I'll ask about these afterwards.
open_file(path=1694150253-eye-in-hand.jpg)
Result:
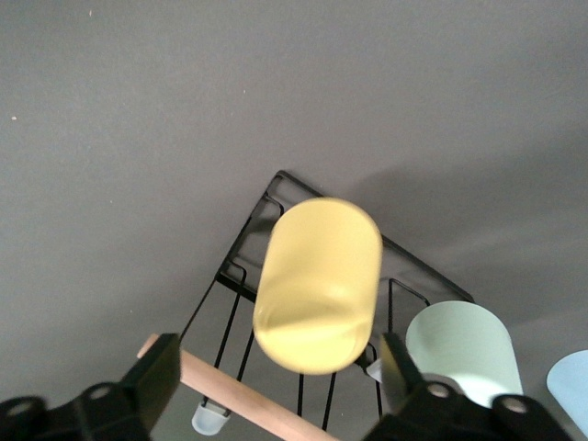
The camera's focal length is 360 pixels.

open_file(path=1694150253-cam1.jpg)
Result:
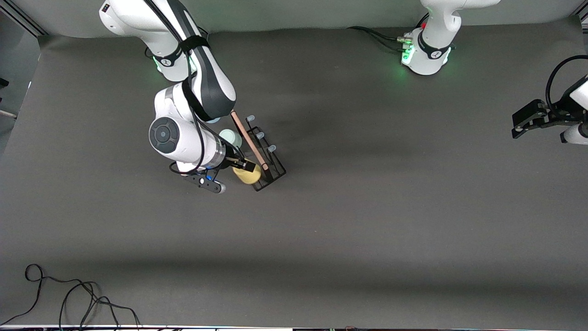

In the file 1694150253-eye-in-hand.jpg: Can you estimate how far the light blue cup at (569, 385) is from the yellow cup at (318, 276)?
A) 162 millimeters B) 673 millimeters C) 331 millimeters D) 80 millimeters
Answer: C
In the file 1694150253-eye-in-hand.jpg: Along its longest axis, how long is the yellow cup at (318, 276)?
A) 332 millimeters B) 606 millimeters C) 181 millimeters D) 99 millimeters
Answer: D
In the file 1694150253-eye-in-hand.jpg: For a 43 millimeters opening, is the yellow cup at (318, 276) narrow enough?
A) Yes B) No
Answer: B
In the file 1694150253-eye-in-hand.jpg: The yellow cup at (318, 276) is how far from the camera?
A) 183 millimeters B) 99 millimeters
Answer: A
